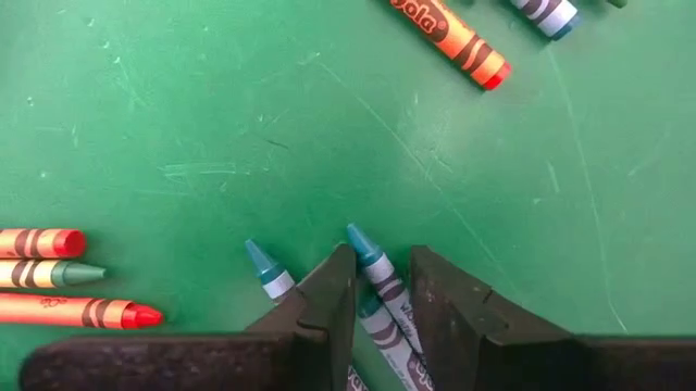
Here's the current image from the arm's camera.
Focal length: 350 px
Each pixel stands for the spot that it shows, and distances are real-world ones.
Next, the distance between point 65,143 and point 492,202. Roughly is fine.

12 centimeters

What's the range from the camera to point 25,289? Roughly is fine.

11 centimeters

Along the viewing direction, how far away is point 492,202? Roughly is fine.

10 centimeters

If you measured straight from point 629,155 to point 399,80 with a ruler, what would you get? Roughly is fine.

7 centimeters

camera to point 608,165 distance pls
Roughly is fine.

10 centimeters

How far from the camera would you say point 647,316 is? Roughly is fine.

11 centimeters

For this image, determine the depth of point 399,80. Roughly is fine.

10 centimeters

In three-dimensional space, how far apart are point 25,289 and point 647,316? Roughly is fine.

19 centimeters

